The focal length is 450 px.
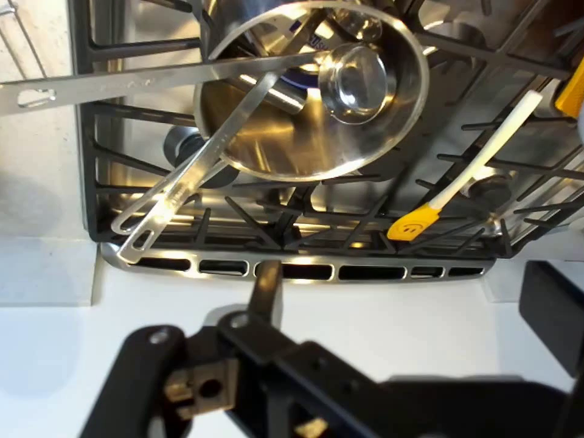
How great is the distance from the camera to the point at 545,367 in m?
0.840

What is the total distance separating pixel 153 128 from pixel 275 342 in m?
0.470

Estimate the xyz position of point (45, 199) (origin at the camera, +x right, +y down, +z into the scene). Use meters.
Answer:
(-0.327, -0.026, 0.612)

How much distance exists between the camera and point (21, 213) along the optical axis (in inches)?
24.96

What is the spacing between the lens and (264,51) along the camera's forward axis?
0.367 meters

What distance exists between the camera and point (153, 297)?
0.695 metres

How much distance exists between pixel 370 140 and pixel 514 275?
2.279 ft

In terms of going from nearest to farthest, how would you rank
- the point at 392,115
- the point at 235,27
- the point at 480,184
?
the point at 235,27
the point at 392,115
the point at 480,184

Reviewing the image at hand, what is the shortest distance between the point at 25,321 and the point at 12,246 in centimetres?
11.3

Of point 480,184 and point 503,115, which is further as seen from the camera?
point 480,184

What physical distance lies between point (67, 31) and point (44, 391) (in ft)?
1.473

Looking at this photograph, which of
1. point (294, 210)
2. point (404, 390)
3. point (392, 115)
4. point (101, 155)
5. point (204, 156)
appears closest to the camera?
point (404, 390)

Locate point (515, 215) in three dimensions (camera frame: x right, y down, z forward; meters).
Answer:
(0.392, -0.006, 0.765)

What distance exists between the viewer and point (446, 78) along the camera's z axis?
1.585 ft

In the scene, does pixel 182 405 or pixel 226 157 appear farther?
pixel 226 157

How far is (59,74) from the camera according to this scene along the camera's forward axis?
1.482 ft

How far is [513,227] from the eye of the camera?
0.794m

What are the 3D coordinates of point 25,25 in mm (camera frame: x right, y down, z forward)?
(-233, -170, 405)

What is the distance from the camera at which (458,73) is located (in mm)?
476

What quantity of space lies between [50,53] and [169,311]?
1.304 feet

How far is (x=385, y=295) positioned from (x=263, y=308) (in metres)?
0.738

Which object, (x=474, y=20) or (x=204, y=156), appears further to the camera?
(x=474, y=20)

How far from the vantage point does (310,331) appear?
0.750m
